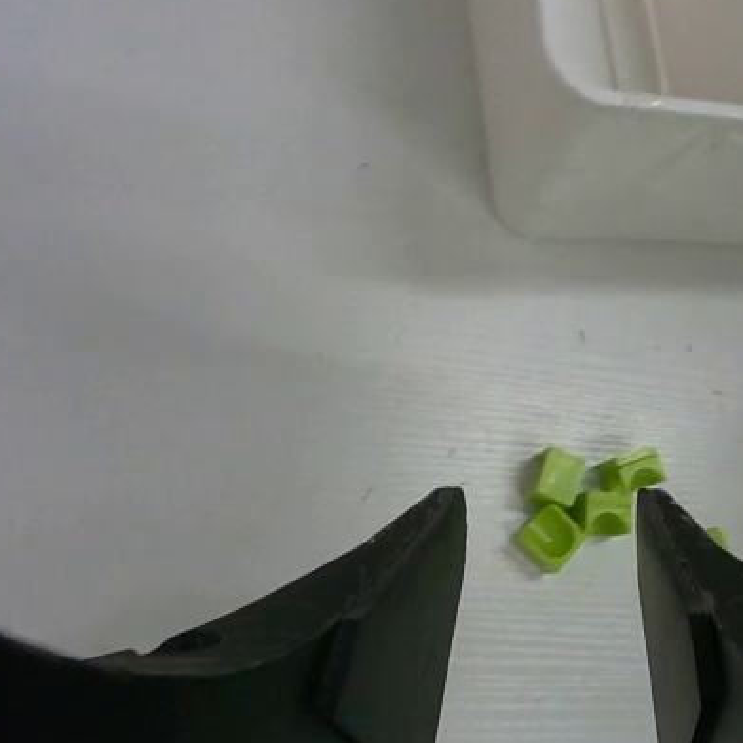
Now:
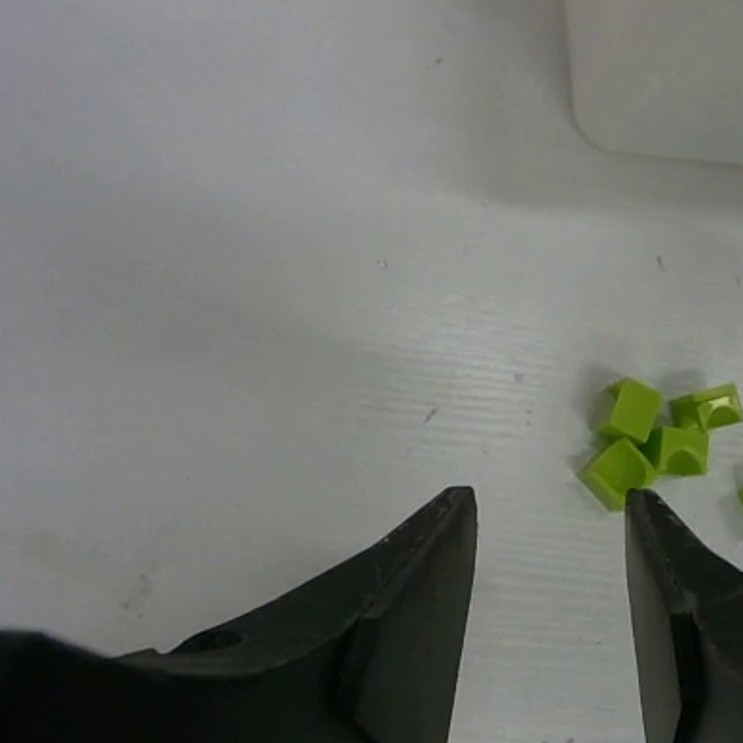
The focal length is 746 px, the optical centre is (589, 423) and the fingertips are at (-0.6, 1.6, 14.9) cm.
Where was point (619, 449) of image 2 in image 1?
[548, 515]
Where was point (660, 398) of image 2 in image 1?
[584, 463]
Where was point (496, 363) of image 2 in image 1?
[427, 440]
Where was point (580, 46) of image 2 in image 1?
[496, 145]
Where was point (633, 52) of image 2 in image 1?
[535, 156]
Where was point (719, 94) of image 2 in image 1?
[617, 186]
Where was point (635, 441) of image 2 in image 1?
[562, 506]
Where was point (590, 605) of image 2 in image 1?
[528, 664]
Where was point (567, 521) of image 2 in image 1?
[501, 586]
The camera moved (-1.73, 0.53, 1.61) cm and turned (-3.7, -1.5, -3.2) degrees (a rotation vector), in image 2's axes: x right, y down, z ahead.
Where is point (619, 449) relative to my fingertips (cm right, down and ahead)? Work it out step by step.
Match in image 1: (548, 515)
Lens distortion: small
Without the rotation = (548, 515) rotated by (3.7, 1.5, 3.2) degrees = (564, 464)
Parallax in x = 564 - 619 = -55 px
Pixels from centre = 564 - 589 = -25 px
Depth = (focal length * move right - pixels from centre * move ahead) / parallax = (746 * (-1.73) - (-25) * 1.61) / (-55) = (-1290.58 - (-40.25)) / (-55) = -1250.33 / (-55) = 22.7 cm
Right of the camera = (x - centre x) * depth / focal length = (619 - 589) * 22.7 / 746 = 0.9 cm
Down from the camera = (y - centre y) * depth / focal length = (449 - 423) * 22.7 / 746 = 0.8 cm
From the fingertips = (right, down, depth) - fingertips = (0.9, 0.8, 22.7) - (-0.6, 1.6, 14.9) = (1.5, -0.8, 7.8) cm
Is that point where the fingertips would close? no
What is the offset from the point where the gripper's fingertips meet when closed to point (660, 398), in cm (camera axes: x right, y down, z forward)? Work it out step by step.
Match in image 1: (584, 463)
Lens distortion: small
Without the rotation = (584, 463) rotated by (3.7, 1.5, 3.2) degrees = (603, 415)
Parallax in x = 603 - 660 = -57 px
Pixels from centre = 603 - 589 = 14 px
Depth = (focal length * move right - pixels from centre * move ahead) / parallax = (746 * (-1.73) - 14 * 1.61) / (-57) = (-1290.58 - 22.54) / (-57) = -1313.12 / (-57) = 23.0 cm
Right of the camera = (x - centre x) * depth / focal length = (660 - 589) * 23.0 / 746 = 2.2 cm
Down from the camera = (y - centre y) * depth / focal length = (398 - 423) * 23.0 / 746 = -0.8 cm
From the fingertips = (right, down, depth) - fingertips = (2.2, -0.8, 23.0) - (-0.6, 1.6, 14.9) = (2.8, -2.4, 8.1) cm
Is that point where the fingertips would close? no
